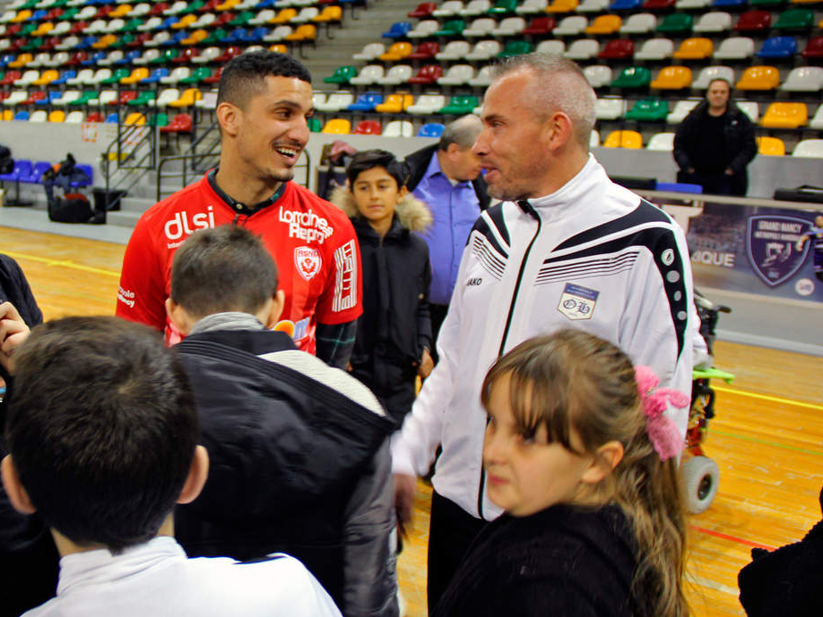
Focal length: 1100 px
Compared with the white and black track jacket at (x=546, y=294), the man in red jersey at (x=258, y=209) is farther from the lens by 0.39m.
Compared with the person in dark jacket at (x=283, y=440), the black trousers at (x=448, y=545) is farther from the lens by 0.63m.
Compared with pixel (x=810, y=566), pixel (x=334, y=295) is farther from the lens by 0.95m.
